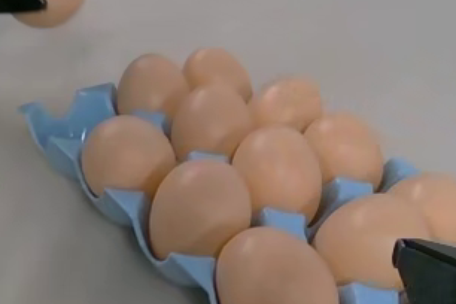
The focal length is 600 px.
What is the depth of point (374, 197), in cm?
25.2
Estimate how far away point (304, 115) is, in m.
0.316
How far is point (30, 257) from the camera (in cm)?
27.3
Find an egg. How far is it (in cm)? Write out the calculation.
Location: (277, 295)
Opposite edges: (214, 278), (337, 295)
Apparent size = √((337 - 214)² + (295 - 278)²) = 124 px
Real size ≈ 4.6 cm
Depth = focal length · real size / apparent size = 600 · 4.6 / 124 = 22.3 cm
